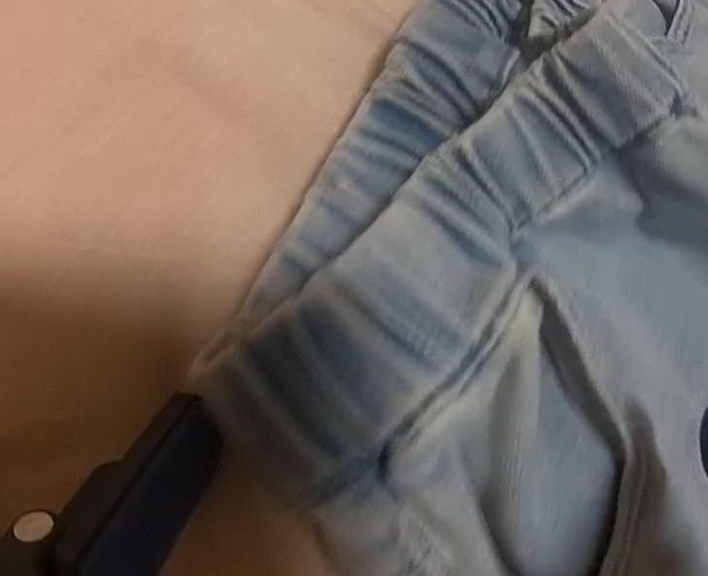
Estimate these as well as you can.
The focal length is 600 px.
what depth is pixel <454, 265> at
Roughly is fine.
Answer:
12 cm, roughly.
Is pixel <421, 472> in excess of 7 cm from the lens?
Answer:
Yes.
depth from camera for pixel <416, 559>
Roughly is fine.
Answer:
Pixel <416, 559> sits about 11 cm away.
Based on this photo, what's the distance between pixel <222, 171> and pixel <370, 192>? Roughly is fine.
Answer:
approx 3 cm
